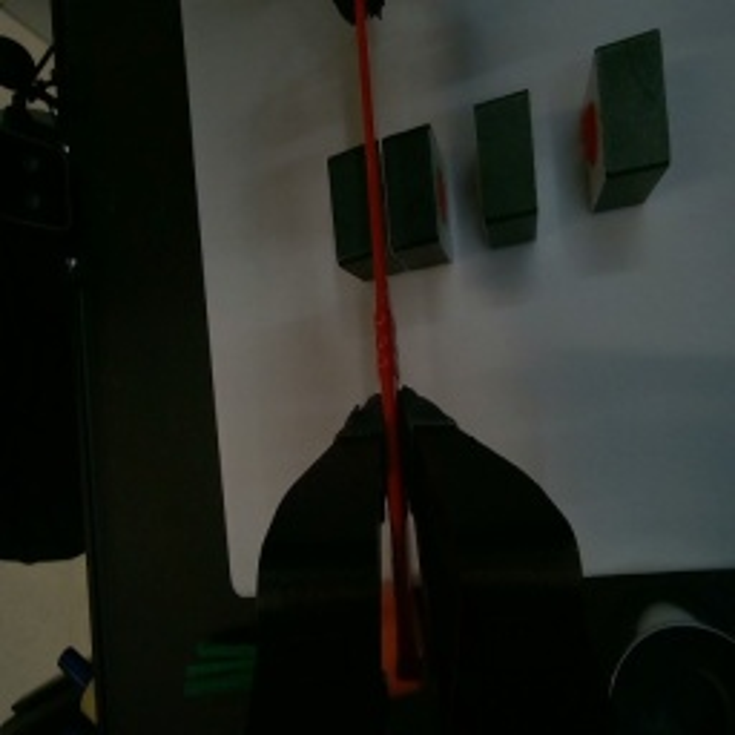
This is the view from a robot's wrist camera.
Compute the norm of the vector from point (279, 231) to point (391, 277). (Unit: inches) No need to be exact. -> 3 inches
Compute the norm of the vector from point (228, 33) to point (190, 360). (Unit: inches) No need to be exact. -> 6 inches
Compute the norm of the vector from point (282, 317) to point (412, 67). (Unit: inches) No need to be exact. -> 5 inches
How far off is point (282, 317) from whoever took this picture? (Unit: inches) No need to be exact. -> 10 inches
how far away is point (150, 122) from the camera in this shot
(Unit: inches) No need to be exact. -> 11 inches
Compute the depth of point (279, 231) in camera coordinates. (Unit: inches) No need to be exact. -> 10 inches
